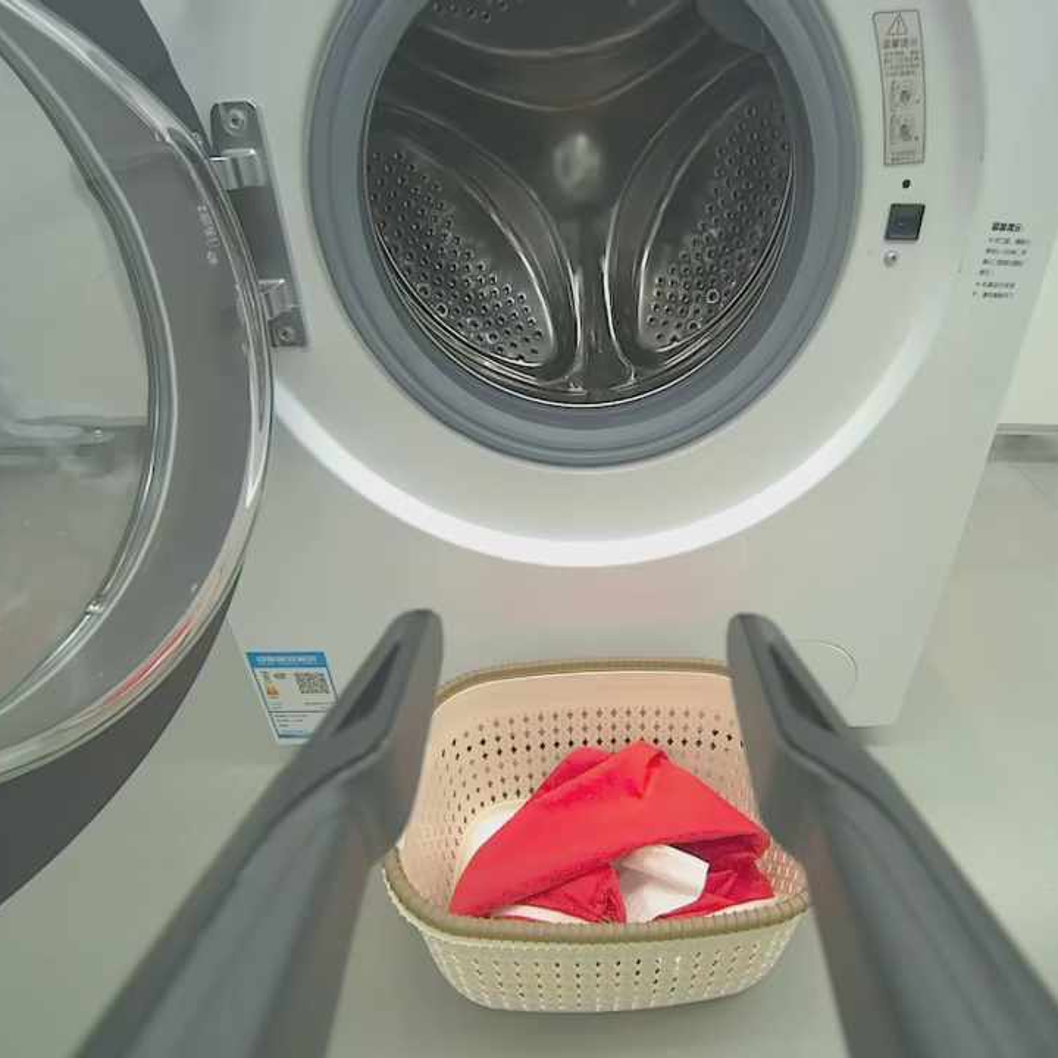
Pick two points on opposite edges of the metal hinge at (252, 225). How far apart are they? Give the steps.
True size ≈ 13.9 cm
Edge pixels: (227, 101), (277, 346)
Size in the image = sqrt((277 - 227)^2 + (346 - 101)^2) = 250 px
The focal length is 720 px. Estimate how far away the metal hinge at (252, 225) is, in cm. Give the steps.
Depth = focal length * true size / size in the image = 720 * 13.9 / 250 = 40.0 cm
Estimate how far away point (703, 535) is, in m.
0.53
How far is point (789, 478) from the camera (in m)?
0.52
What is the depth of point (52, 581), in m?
0.29
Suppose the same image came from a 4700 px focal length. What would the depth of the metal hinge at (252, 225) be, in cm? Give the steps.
Depth = focal length * true size / size in the image = 4700 * 13.9 / 250 = 261.3 cm
